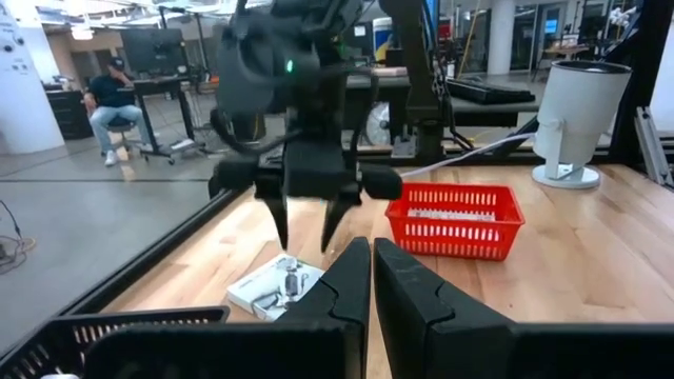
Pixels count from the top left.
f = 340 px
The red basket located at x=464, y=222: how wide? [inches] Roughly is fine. 6 inches
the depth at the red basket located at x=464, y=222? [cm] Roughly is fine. 40 centimeters
